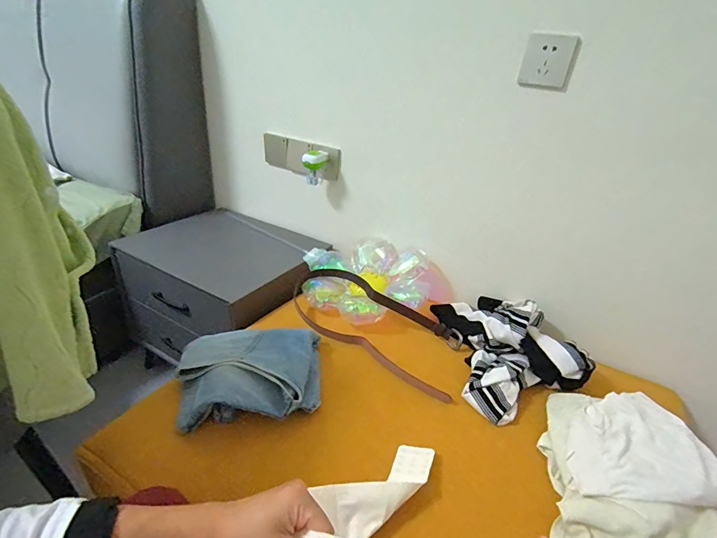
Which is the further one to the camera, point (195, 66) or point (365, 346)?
point (195, 66)

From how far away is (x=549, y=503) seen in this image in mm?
529

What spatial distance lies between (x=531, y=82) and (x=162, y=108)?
1.050 metres

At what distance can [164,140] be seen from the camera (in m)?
1.209

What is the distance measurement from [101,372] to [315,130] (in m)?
0.972

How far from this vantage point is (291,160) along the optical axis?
3.557 feet

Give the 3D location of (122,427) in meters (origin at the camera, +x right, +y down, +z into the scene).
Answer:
(-0.385, 0.259, 0.618)

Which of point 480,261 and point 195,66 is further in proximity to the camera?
point 195,66

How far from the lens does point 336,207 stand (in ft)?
3.591

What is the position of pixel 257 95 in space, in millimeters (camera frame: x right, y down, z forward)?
(-315, -539, 1181)

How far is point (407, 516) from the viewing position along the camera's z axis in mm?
512

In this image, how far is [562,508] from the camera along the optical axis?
1.688ft

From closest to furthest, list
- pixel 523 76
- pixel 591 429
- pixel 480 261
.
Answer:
pixel 591 429, pixel 523 76, pixel 480 261

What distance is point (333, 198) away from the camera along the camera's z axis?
108.4 cm

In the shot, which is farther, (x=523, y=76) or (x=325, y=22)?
(x=325, y=22)

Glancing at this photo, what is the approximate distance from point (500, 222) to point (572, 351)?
43.9cm

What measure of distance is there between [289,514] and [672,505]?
1.742ft

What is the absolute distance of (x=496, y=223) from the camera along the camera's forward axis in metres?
1.047

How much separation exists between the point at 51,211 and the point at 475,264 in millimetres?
911

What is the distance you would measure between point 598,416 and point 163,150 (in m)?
1.330

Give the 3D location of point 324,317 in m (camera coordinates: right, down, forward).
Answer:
(-0.078, 0.113, 0.883)

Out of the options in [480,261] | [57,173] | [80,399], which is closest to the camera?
[80,399]

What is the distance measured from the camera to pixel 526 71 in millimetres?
746
